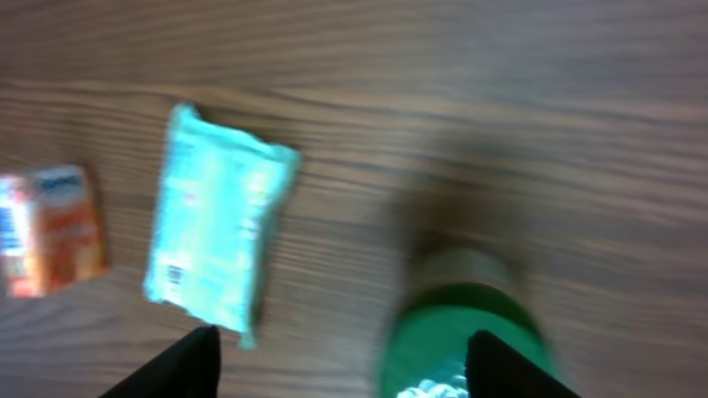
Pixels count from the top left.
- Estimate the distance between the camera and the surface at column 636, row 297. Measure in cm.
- 19.6 cm
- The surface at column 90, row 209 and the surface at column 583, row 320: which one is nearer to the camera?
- The surface at column 583, row 320
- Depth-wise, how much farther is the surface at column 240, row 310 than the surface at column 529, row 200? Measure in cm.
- 3.6 cm
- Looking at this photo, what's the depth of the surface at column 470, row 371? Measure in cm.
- 9.4 cm
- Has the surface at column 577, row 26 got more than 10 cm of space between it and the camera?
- Yes
